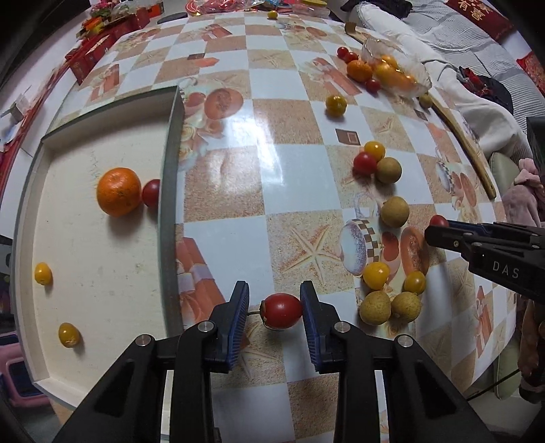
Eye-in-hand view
camera depth of point (x=423, y=287): 144 mm.
depth separation point (x=350, y=314) to point (x=350, y=132): 45 mm.
Euclidean point (x=350, y=132)–point (x=336, y=101): 36 mm.
closest between point (x=347, y=283) and point (x=336, y=101): Point (x=347, y=283).
point-to-point distance point (x=350, y=314)–point (x=423, y=287): 70 mm.
point (x=150, y=133) distance from lens: 165 mm.
lens-to-point (x=233, y=176) distance: 166 mm.
